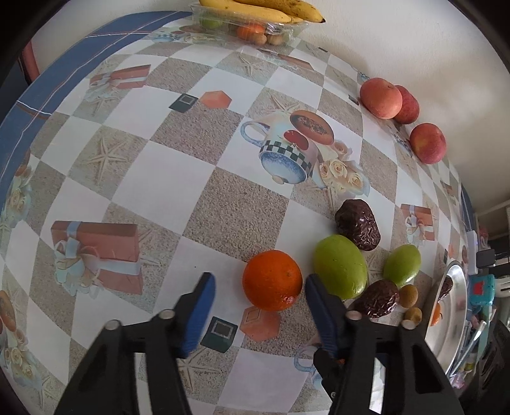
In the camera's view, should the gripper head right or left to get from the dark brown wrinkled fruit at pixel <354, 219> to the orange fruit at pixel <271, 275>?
left
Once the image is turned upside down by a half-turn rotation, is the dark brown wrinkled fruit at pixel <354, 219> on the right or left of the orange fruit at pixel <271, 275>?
left
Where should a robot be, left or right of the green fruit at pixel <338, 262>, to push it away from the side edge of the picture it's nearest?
right
